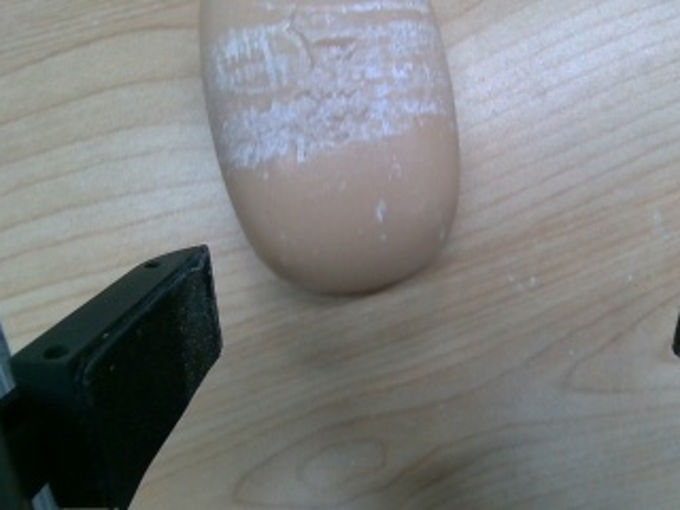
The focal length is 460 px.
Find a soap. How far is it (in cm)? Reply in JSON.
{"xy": [330, 90], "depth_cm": 9.8}
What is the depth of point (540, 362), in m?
0.13
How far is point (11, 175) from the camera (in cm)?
12.6
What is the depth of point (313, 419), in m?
0.13
